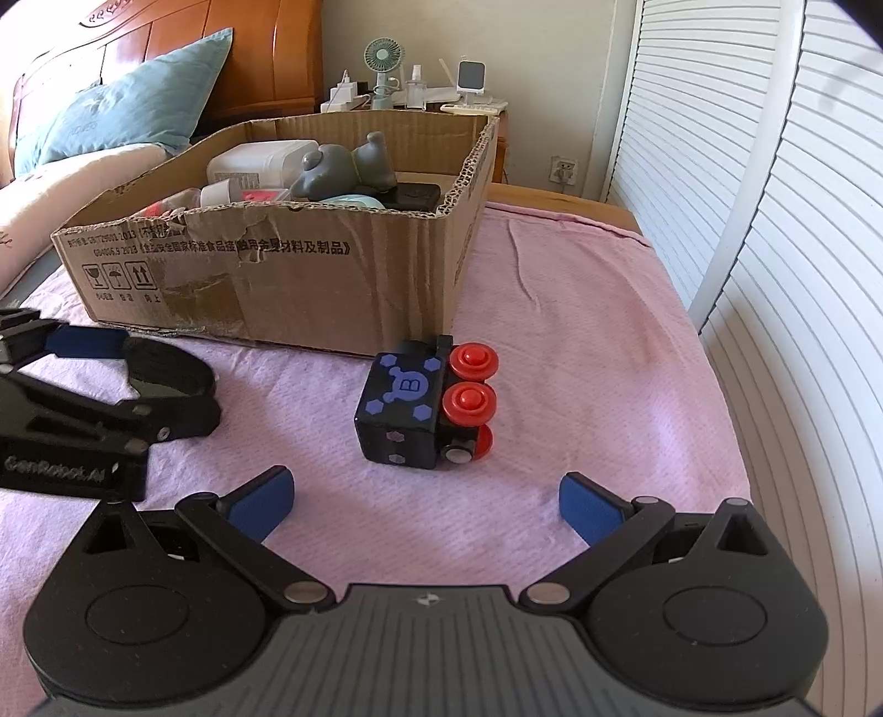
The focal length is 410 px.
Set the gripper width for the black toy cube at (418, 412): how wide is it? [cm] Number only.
4.7
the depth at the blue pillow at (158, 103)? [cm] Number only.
67.3
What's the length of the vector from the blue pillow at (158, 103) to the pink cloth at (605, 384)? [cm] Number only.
112.3
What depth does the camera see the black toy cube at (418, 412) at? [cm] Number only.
14.1
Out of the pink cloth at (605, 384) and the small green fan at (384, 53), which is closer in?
pink cloth
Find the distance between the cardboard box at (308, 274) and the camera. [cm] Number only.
15.9
